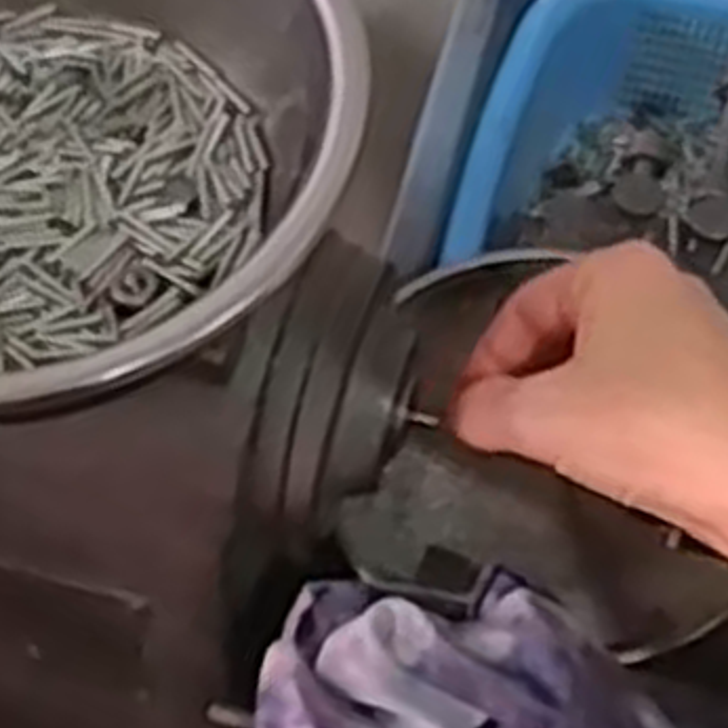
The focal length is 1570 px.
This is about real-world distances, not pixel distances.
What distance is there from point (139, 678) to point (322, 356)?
0.557 feet

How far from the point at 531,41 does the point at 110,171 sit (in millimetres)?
292

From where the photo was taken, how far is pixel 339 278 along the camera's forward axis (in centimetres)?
43.6

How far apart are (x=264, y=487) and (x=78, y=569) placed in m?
0.086

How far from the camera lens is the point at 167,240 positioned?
1.369ft

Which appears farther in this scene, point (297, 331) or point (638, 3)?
point (638, 3)

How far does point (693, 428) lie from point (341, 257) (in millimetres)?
115

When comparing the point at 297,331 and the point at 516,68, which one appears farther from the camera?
the point at 516,68

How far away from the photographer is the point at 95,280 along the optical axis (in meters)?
0.410

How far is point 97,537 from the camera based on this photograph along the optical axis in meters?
0.467

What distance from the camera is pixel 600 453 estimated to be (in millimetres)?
388

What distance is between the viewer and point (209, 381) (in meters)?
0.417

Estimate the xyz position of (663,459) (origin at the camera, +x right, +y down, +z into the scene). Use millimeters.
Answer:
(72, 23, 378)

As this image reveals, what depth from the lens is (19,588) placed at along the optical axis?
51.2cm

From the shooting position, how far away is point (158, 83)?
1.464ft

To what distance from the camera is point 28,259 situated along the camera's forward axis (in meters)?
0.417

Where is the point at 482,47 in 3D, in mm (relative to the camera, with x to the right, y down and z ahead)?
(50, -133, 663)

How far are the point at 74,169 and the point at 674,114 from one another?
0.388 metres

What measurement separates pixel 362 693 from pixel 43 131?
17.5cm

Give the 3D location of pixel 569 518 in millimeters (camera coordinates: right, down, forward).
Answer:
(67, 50, 513)
